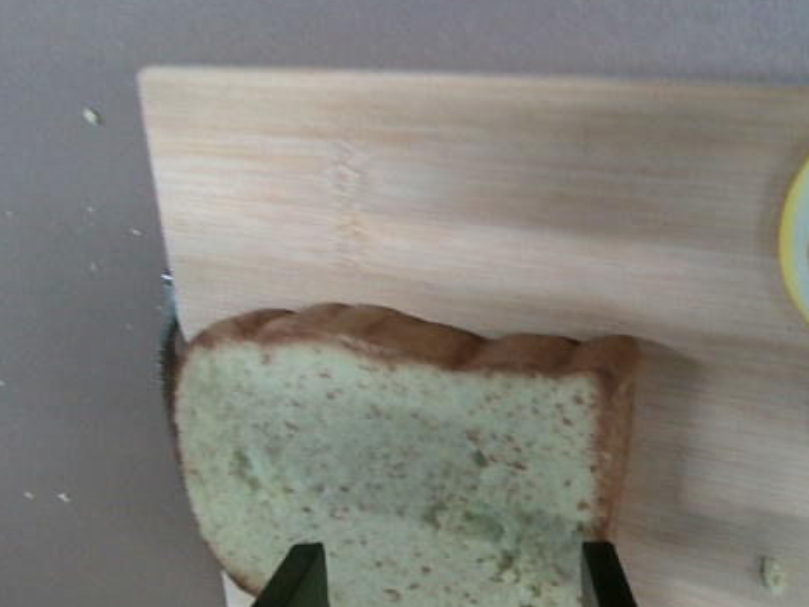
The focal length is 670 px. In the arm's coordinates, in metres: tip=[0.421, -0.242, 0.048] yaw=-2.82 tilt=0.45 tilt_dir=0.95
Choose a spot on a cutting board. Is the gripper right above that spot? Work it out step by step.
Cutting board: pixel (491, 205)
Spot straight below the gripper: (484, 518)
Gap right in the image ≈ -0.004 m
Gap up in the image ≈ 0.083 m
Image right, in the arm's axes = (cos(yaw), sin(yaw)) = (cos(-2.82), sin(-2.82)) = (-0.949, -0.316)
Image up, in the arm's axes = (-sin(yaw), cos(yaw)) = (0.316, -0.949)
Move = gap right × image right + gap up × image up = -0.004 × (-0.949, -0.316) + 0.083 × (0.316, -0.949) = (0.030, -0.078) m
Target = tip + move = (0.421, -0.242) + (0.030, -0.078) = (0.451, -0.320) m
Length of the move = √(0.030² + (-0.078)²) = 0.084 m
Lined up (within 0.02 m)? 0.084 ≥ 0.02, so no
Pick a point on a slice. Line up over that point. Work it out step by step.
Slice: pixel (449, 460)
Spot straight below the gripper: (484, 518)
Gap right in the image ≈ -0.010 m
Gap up in the image ≈ 0.017 m
Image right, in the arm's axes = (cos(yaw), sin(yaw)) = (cos(-2.82), sin(-2.82)) = (-0.949, -0.316)
Image up, in the arm's axes = (-sin(yaw), cos(yaw)) = (0.316, -0.949)
Move = gap right × image right + gap up × image up = -0.010 × (-0.949, -0.316) + 0.017 × (0.316, -0.949) = (0.015, -0.013) m
Target = tip + move = (0.421, -0.242) + (0.015, -0.013) = (0.436, -0.255) m
Length of the move = √(0.015² + (-0.013)²) = 0.01985 m
Lined up before the move (within 0.02 m)? 0.01985 < 0.02, so yes
